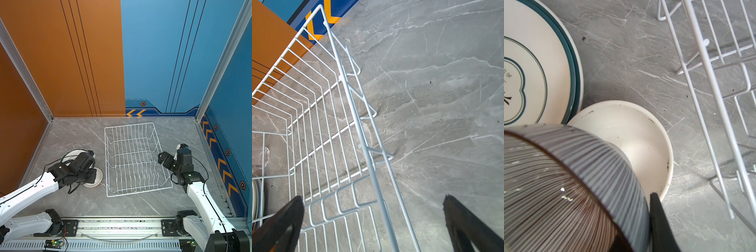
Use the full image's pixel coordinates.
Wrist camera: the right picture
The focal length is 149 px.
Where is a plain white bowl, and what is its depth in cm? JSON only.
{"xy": [632, 142], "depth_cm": 18.1}
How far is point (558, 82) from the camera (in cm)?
16.4
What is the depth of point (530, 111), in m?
0.164
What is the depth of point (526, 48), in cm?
16.5
